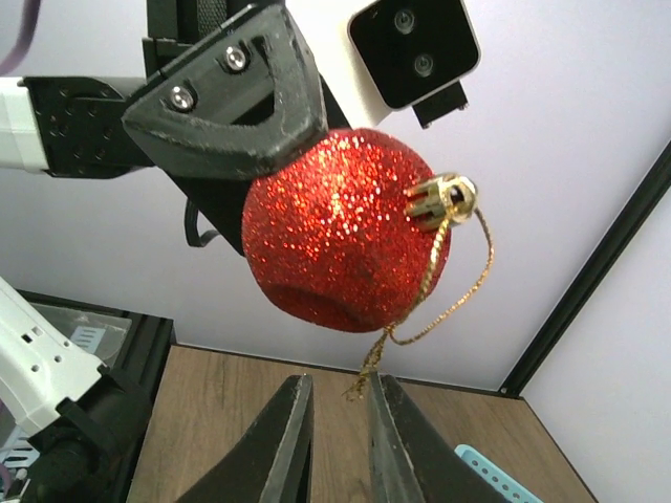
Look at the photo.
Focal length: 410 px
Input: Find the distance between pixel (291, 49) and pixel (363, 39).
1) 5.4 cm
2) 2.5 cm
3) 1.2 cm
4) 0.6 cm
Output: 1)
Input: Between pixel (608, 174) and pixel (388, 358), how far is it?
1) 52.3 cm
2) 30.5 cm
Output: 1)
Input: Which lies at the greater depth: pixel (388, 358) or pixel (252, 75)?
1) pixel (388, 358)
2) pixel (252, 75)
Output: 1)
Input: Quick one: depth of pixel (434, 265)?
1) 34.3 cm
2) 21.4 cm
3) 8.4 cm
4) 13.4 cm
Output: 3)
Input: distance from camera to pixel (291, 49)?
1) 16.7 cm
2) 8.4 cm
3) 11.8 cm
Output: 3)
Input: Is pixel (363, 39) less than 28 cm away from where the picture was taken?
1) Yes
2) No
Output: 1)
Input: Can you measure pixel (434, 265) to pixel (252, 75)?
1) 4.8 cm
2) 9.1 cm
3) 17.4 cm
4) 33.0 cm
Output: 2)
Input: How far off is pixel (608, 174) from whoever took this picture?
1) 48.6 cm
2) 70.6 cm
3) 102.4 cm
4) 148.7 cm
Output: 2)
